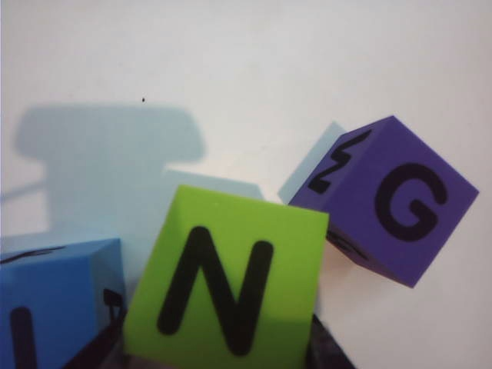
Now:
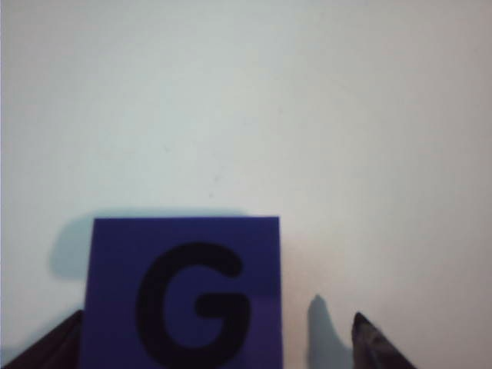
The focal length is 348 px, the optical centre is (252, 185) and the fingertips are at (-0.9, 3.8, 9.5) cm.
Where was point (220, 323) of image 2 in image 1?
[417, 220]
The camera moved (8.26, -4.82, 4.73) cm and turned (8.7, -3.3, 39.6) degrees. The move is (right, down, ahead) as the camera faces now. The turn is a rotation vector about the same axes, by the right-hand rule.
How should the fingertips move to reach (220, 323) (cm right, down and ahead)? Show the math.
Same point in image 1: (417, 220)
Lens distortion: small
Corrected for the turn = (417, 220) rotated by (-8.7, 3.3, -39.6) degrees = (443, 147)
Disparity in x = 443 − 220 = 223 px
Pixels from centre = 443 − 252 = 191 px
Depth = (focal length × move right − pixels from centre × move ahead) / disparity = (348 × 8.26 − 191 × 4.73) / 223 = (2874.48 − 903.43) / 223 = 1971.05 / 223 = 8.8 cm
Right of the camera = (x − centre x) × depth / focal length = (220 − 252) × 8.8 / 348 = -0.8 cm
Down from the camera = (y − centre y) × depth / focal length = (323 − 185) × 8.8 / 348 = 3.5 cm
Offset = (right, down, depth) − fingertips = (-0.8, 3.5, 8.8) − (-0.9, 3.8, 9.5) = (0.1, -0.3, -0.7) cm
Would closing now pinch that exact spot? yes
